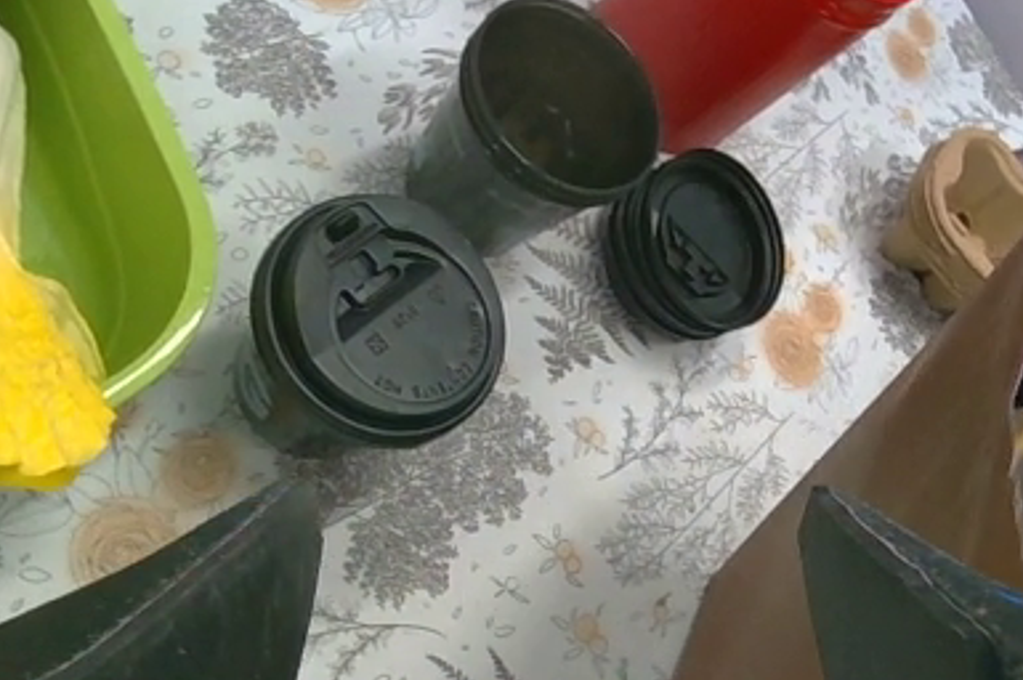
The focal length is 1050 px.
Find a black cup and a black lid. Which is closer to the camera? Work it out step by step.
Black cup: at (381, 333), depth ≈ 34.7 cm
Black lid: at (692, 243), depth ≈ 52.7 cm
Depths: 34.7 < 52.7
Closer to the camera: black cup
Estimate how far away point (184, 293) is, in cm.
33.8
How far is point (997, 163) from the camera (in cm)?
64.9
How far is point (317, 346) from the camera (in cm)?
33.1
